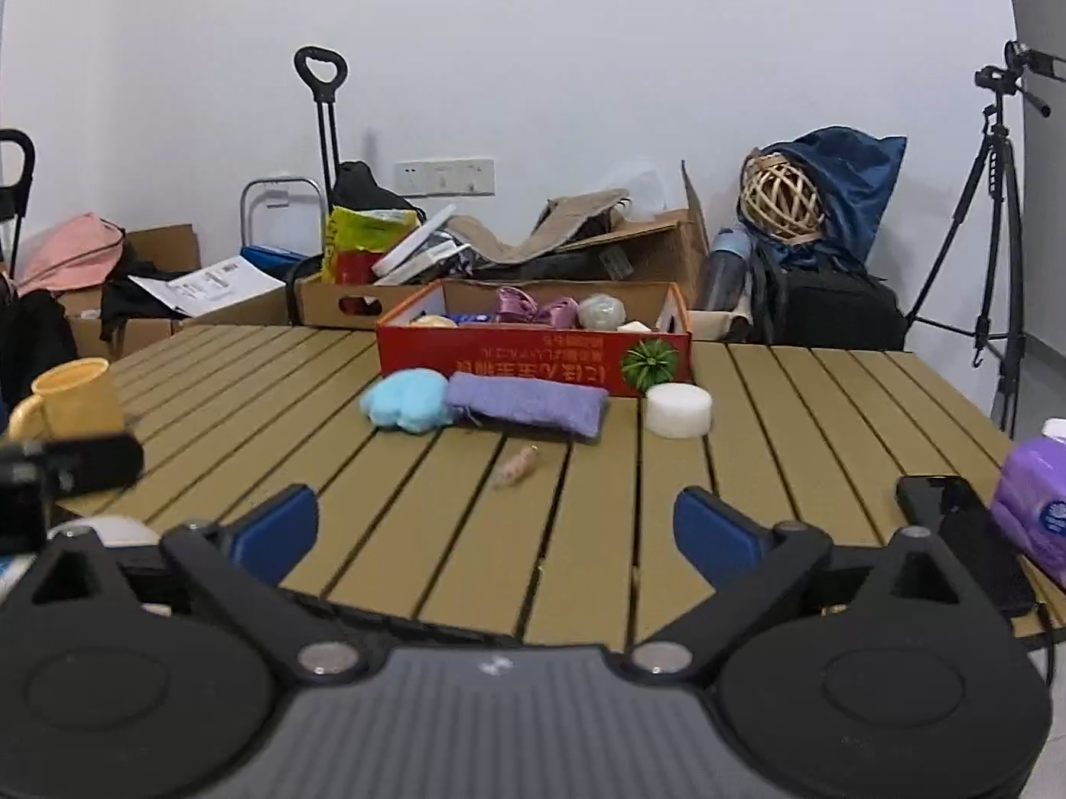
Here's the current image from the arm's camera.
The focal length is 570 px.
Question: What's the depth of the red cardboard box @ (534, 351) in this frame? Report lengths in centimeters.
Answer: 55.2

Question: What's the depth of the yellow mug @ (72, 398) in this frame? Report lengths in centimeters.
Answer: 43.4

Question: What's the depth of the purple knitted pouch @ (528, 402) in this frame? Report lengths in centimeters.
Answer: 48.2

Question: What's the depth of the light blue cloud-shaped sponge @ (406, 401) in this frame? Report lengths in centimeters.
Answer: 49.8

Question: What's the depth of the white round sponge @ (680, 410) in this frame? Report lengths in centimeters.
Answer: 46.1

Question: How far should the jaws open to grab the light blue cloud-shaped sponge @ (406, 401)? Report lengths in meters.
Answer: 0.083

